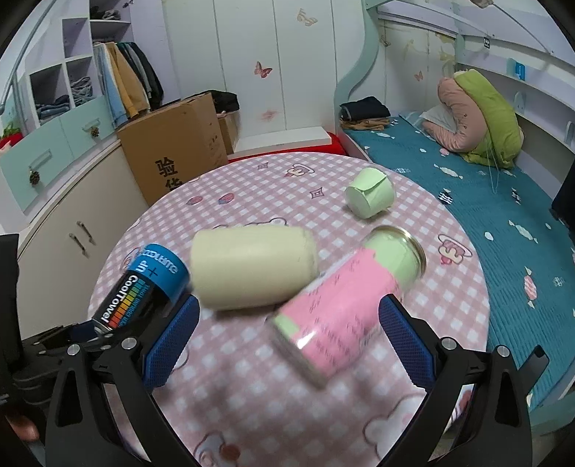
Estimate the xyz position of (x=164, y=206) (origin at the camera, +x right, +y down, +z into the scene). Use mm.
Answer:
(-244, -54, 399)

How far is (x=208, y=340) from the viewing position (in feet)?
0.647

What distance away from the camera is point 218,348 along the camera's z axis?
19.1 cm

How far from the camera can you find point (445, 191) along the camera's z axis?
2.579ft

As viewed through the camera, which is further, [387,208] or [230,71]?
[230,71]

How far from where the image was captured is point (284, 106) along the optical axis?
1483 mm

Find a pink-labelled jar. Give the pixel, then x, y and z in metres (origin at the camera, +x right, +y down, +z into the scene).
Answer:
(344, 304), at (0.037, 0.047, 0.141)

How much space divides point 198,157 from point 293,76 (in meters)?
0.958

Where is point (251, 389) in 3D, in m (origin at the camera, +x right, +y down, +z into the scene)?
(-0.031, 0.134, 0.159)

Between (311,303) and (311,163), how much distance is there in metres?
0.345

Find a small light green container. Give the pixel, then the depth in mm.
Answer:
[370, 197], 262 mm

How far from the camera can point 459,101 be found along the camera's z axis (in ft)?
2.921

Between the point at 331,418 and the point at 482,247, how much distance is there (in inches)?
29.24

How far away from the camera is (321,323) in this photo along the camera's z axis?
13.3 centimetres

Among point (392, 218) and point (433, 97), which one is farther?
point (433, 97)

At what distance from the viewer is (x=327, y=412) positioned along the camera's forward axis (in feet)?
0.449

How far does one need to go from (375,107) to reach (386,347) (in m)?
1.532

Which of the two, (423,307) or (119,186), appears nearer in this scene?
(423,307)

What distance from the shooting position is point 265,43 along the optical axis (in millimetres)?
1138
